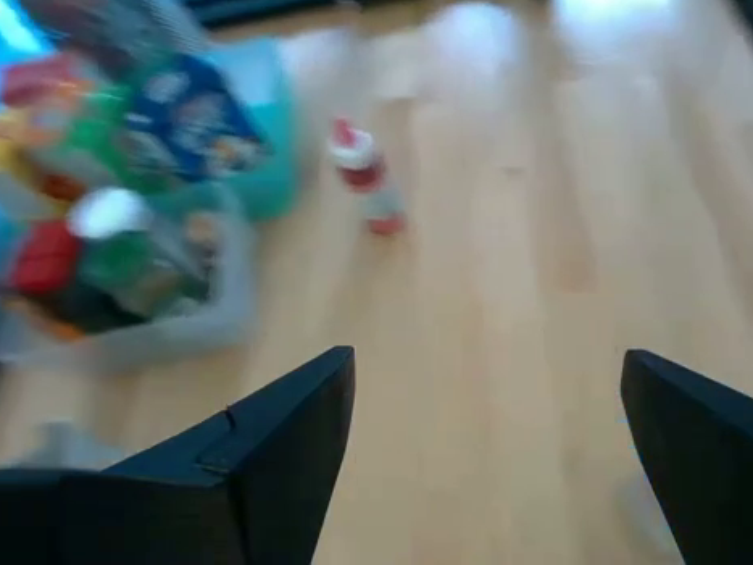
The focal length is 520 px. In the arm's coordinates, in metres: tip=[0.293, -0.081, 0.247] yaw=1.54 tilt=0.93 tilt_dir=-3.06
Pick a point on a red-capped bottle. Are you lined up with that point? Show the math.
Red-capped bottle: at (357, 154)
Spot straight below the gripper: (518, 530)
Gap right in the image ≈ -0.095 m
Gap up in the image ≈ 0.238 m
Image right, in the arm's axes = (cos(yaw), sin(yaw)) = (cos(1.54), sin(1.54)) = (0.031, 1.000)
Image up, in the arm's axes = (-sin(yaw), cos(yaw)) = (-1.000, 0.031)
Move = gap right · image right + gap up · image up = -0.095 · (0.031, 1.000) + 0.238 · (-1.000, 0.031) = (-0.241, -0.088) m
New position = tip + move = (0.293, -0.081) + (-0.241, -0.088) = (0.052, -0.169) m
Length of the move = √((-0.241)² + (-0.088)²) = 0.257 m
Lined up (within 0.02 m)? 0.257 ≥ 0.02, so no
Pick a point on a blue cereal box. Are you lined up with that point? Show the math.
Blue cereal box: at (195, 139)
Spot straight below the gripper: (518, 530)
Gap right in the image ≈ -0.240 m
Gap up in the image ≈ 0.286 m
Image right, in the arm's axes = (cos(yaw), sin(yaw)) = (cos(1.54), sin(1.54)) = (0.031, 1.000)
Image up, in the arm's axes = (-sin(yaw), cos(yaw)) = (-1.000, 0.031)
Move = gap right · image right + gap up · image up = -0.240 · (0.031, 1.000) + 0.286 · (-1.000, 0.031) = (-0.293, -0.231) m
New position = tip + move = (0.293, -0.081) + (-0.293, -0.231) = (0.000, -0.312) m
Length of the move = √((-0.293)² + (-0.231)²) = 0.373 m
Lined up (within 0.02 m)? 0.373 ≥ 0.02, so no
